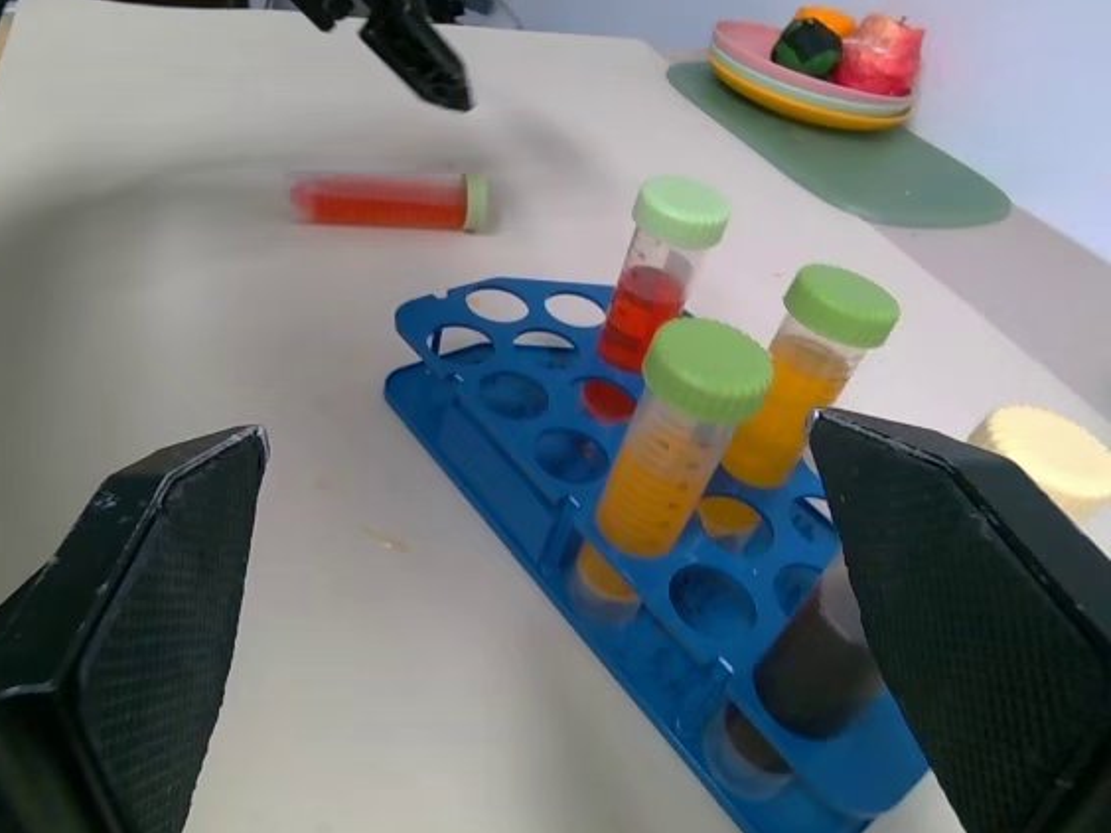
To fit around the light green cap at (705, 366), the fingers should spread 33 millimeters.
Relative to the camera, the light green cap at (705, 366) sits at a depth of 214 millimeters.
